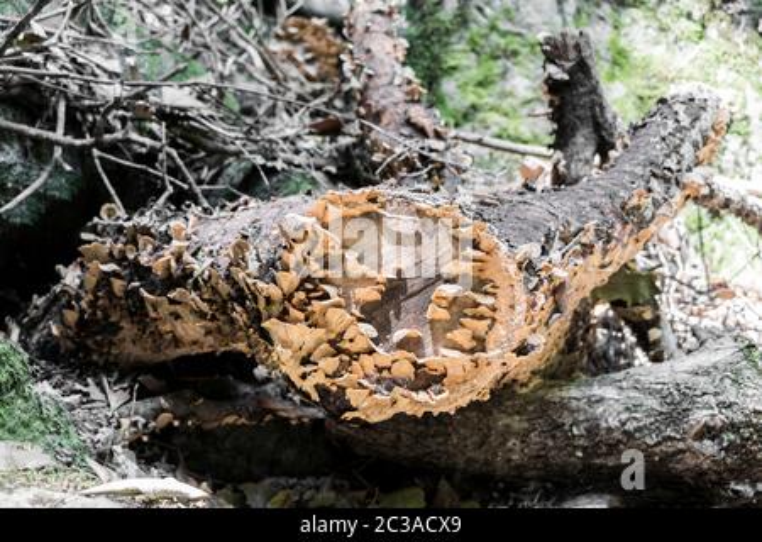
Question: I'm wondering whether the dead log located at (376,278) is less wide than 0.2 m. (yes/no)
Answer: no

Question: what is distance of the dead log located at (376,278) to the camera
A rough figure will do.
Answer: 1.5 m

